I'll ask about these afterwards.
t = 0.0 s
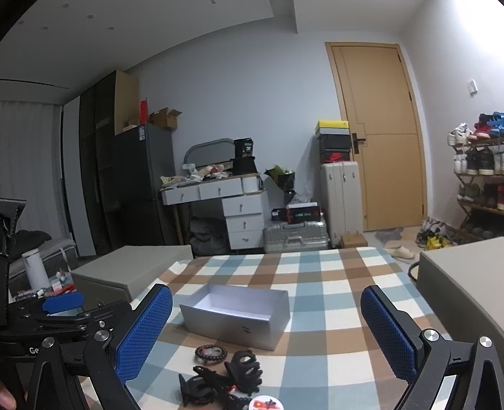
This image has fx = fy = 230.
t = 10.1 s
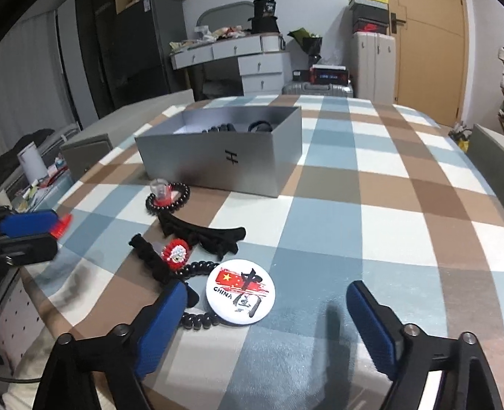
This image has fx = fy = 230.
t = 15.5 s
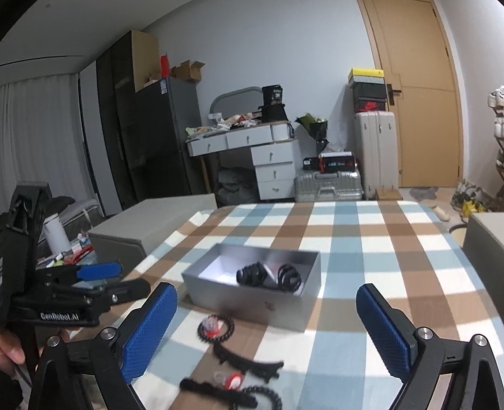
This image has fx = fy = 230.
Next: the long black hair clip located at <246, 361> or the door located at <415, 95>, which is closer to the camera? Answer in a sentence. The closer one is the long black hair clip.
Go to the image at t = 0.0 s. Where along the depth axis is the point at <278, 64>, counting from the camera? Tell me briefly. Roughly 2.10m from the viewpoint.
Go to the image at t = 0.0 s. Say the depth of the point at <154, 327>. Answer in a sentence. That's 0.08m.
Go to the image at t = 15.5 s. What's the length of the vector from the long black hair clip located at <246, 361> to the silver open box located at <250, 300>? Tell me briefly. Roughly 0.08m.
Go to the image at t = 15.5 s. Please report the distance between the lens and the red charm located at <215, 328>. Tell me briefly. Looks like 0.26m.
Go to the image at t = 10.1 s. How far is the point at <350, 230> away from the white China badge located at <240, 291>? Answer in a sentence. The distance is about 0.10m.
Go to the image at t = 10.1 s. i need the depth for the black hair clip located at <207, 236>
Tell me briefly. Approximately 0.17m.
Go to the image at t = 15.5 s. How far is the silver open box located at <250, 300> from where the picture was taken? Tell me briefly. Somewhere near 0.26m.
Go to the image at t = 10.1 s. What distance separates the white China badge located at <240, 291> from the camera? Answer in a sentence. It's about 0.13m away.
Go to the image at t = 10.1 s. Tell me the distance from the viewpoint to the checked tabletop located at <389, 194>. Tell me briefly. 0.19m, roughly.
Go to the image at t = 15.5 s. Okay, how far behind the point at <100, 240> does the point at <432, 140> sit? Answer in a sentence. That's about 0.96m.
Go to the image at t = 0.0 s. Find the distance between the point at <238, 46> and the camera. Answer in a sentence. The depth is 2.15m.
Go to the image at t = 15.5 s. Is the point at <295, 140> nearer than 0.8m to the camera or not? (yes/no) no
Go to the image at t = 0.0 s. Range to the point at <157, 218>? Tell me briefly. 2.08m from the camera.
